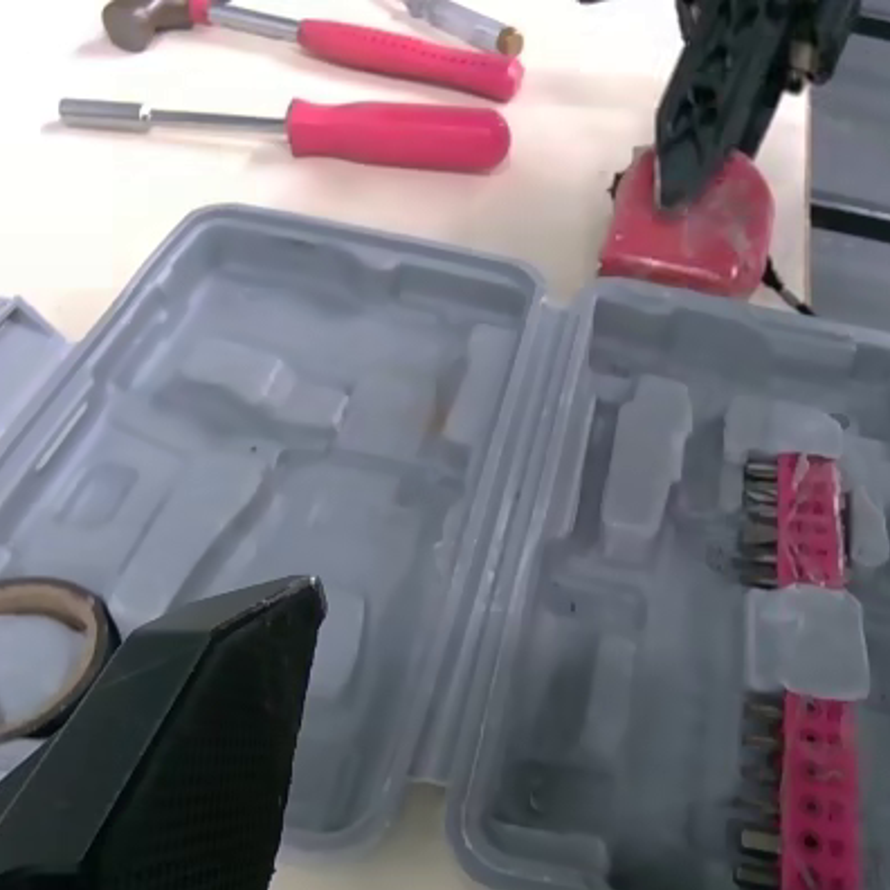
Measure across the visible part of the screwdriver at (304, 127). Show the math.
Actual size ≈ 18.1 cm
Edge pixels: (59, 110), (509, 143)
Size in the image = √((509 − 59)² + (143 − 110)²) = 451 px
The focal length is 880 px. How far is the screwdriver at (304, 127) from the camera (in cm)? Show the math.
Distance = focal length × actual size ÷ size in the image = 880 × 18.1 ÷ 451 = 35.3 cm
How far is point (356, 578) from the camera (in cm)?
21.9
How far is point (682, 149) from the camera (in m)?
0.311
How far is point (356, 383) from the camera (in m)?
0.264
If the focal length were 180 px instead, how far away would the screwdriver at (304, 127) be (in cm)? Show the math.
Distance = focal length × actual size ÷ size in the image = 180 × 18.1 ÷ 451 = 7.2 cm
